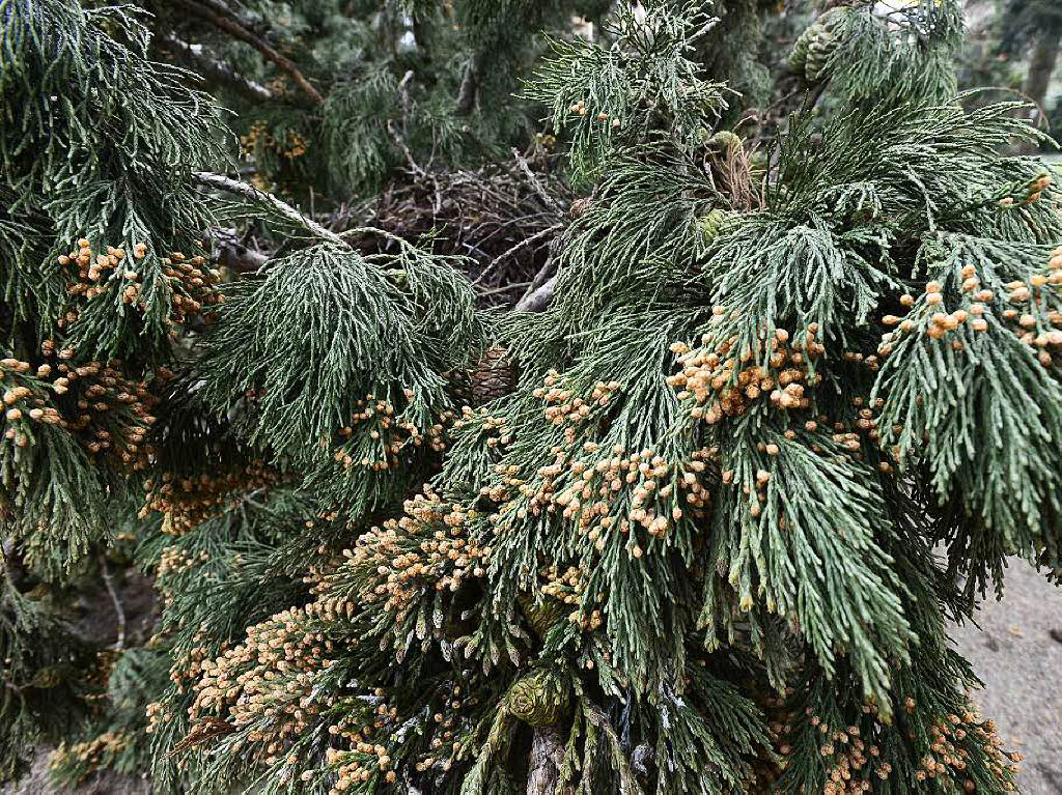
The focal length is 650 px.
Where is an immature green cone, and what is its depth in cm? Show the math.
Location: (538, 698)
Edge pixels: (509, 709), (570, 686)
Span in the image = √((570 − 509)² + (709 − 686)²) = 65 px
Actual span ≈ 3.9 cm
Depth = focal length × actual span ÷ span in the image = 650 × 3.9 ÷ 65 = 39.0 cm
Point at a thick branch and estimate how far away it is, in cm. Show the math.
Location: (267, 201)
Edge pixels: (193, 171), (348, 245)
Span in the image = √((348 − 193)² + (245 − 171)²) = 172 px
Actual span ≈ 12.5 cm
Depth = focal length × actual span ÷ span in the image = 650 × 12.5 ÷ 172 = 47.2 cm
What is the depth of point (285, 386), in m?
0.41
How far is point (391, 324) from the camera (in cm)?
44.9
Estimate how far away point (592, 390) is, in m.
0.37
